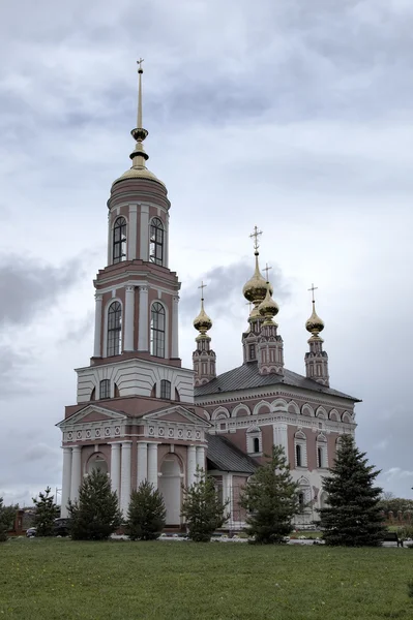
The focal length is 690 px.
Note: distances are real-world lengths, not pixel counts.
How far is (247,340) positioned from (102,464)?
2060 centimetres

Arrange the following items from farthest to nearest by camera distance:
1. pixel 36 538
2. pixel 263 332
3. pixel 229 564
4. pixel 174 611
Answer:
pixel 263 332
pixel 36 538
pixel 229 564
pixel 174 611

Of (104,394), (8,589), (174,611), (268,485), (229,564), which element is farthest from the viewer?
(104,394)

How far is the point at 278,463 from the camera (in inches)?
977

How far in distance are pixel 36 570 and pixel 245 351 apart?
38.8 meters

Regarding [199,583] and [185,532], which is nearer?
[199,583]

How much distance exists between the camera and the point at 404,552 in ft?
65.4

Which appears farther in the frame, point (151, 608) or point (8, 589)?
point (8, 589)

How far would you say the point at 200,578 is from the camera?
14000mm

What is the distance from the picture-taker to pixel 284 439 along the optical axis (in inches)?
1727

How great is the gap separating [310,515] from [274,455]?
20.4 meters

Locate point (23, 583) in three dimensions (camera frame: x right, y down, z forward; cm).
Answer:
(-353, 527, 1323)

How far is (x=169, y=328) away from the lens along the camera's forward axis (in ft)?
120

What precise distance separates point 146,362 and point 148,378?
84 cm

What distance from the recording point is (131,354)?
34219mm

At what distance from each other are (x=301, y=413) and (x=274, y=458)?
21715 millimetres

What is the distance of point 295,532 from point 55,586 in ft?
82.9

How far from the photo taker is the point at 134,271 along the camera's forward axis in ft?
116

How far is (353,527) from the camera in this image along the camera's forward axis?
882 inches

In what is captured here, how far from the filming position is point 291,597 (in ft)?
37.5

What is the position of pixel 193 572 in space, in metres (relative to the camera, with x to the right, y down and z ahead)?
(-0.29, 5.70, 14.88)

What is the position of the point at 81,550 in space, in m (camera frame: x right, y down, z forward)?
(-3.79, 7.28, 20.80)

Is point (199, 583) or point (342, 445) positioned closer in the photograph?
point (199, 583)
